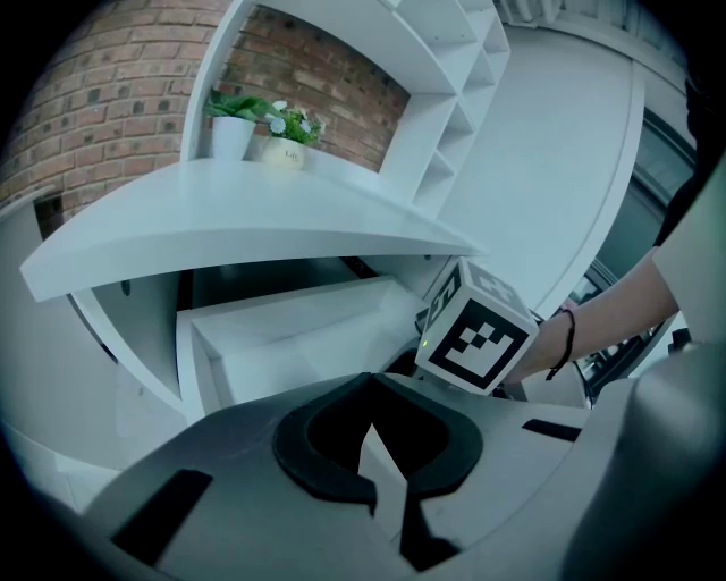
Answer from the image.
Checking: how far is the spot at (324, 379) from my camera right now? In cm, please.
Roughly 21.9 cm.

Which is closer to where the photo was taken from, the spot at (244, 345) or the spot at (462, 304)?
The spot at (462, 304).

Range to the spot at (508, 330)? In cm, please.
Roughly 8.9 cm.

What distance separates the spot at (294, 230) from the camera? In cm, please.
Roughly 6.8 cm.

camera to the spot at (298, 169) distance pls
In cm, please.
Roughly 43.5 cm.

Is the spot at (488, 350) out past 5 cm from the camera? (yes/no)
Yes.

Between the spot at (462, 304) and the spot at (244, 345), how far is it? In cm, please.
Roughly 24.9 cm.

